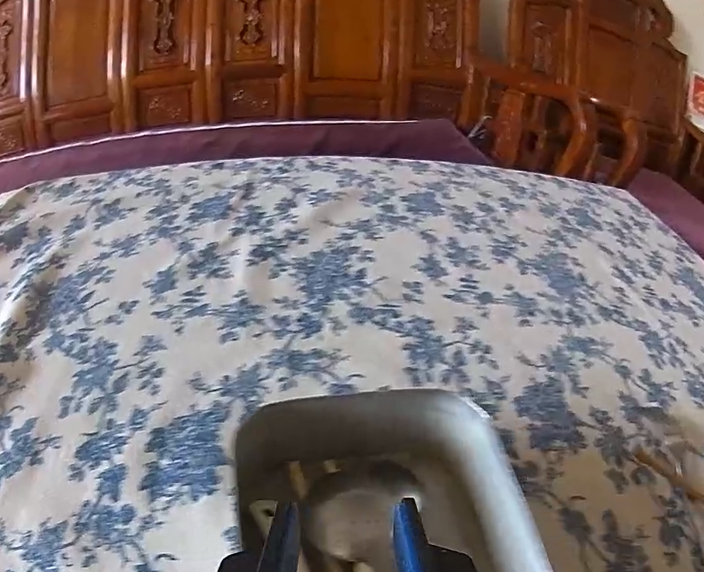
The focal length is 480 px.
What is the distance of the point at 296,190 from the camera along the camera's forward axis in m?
0.543

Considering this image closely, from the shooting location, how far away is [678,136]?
1.331 metres

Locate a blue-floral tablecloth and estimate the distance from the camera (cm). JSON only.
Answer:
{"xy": [116, 348], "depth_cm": 31.2}

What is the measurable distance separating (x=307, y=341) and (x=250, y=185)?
0.930 ft

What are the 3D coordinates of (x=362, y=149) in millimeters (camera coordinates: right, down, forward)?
(22, -303, 1023)

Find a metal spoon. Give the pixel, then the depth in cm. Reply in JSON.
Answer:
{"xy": [361, 515], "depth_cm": 20.5}

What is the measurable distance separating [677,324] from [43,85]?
4.760ft

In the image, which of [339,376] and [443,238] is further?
[443,238]

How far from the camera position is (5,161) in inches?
40.01

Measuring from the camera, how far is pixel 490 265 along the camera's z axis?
0.448 metres

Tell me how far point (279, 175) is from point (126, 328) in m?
0.310

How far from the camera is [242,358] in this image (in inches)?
12.36

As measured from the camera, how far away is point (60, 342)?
0.312 meters

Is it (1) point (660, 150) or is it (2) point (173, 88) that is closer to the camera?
(2) point (173, 88)

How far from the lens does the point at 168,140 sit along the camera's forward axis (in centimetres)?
104.1

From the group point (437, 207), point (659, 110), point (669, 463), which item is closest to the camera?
point (669, 463)

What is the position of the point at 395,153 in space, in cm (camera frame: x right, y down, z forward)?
(9.3, -29.2, 101.0)

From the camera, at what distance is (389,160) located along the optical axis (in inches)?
25.87

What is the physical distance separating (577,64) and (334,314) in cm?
134.1

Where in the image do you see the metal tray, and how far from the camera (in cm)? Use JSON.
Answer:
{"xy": [493, 480], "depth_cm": 20.8}
